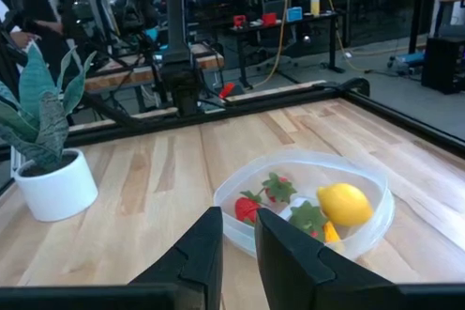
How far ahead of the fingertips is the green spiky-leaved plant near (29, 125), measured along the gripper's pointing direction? 29.2 cm
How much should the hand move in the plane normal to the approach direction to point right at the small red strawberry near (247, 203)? right: 2.2 cm; down: 10.2 cm
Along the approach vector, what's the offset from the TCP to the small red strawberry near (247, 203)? 21.4 cm
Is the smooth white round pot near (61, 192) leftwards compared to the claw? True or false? true
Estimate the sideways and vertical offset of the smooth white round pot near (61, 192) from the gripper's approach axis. left: 23.1 cm; down: 12.5 cm
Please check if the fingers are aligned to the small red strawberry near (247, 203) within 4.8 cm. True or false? false
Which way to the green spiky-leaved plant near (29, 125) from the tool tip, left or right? left
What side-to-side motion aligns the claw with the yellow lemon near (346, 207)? right: 12.0 cm
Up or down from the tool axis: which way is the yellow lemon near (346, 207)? down
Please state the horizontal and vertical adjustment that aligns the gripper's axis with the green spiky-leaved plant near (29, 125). left: 25.6 cm; down: 3.0 cm
